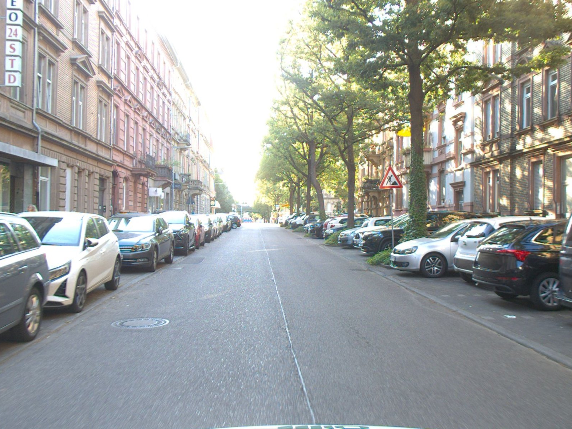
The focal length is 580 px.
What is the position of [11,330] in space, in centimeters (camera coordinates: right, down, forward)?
(-312, 126, 662)

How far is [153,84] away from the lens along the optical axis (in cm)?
4427

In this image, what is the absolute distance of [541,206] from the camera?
2454 cm

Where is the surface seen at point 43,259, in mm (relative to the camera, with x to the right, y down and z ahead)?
(-3014, 530, 7204)

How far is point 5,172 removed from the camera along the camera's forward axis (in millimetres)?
18729

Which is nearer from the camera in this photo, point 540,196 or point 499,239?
point 499,239

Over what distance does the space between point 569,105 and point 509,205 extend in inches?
240

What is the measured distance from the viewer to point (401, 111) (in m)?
25.0

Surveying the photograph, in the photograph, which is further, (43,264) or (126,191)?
(126,191)

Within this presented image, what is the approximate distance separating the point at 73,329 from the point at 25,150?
14.2m

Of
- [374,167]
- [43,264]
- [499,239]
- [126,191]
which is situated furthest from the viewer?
[374,167]

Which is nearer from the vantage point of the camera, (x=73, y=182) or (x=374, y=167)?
(x=73, y=182)

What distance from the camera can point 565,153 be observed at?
73.1ft

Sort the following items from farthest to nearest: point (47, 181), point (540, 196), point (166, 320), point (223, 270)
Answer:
point (540, 196)
point (47, 181)
point (223, 270)
point (166, 320)

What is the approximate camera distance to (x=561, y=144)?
2234 cm

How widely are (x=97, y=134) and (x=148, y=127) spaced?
546 inches

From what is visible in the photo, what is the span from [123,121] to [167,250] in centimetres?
2001

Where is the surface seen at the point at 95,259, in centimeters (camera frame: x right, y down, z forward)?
(-319, 72, 970)

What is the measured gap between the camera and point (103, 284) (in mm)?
10543

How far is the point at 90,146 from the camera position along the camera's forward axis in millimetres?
27884

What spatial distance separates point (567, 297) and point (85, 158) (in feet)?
75.4

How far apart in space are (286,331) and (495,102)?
2504 cm

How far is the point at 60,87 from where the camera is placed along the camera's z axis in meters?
23.7
